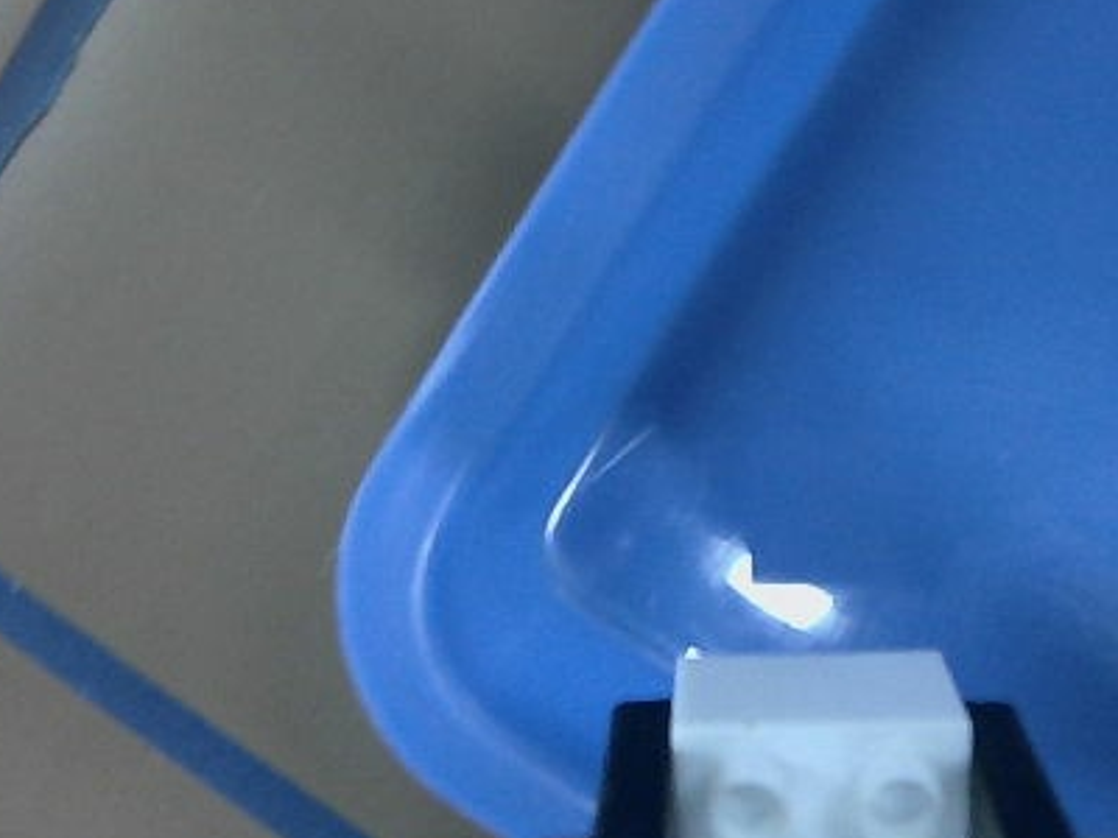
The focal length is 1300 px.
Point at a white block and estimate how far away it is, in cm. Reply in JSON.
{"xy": [825, 800], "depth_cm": 13.8}
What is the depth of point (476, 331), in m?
0.18
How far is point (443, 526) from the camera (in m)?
0.19
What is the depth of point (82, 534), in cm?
22.6
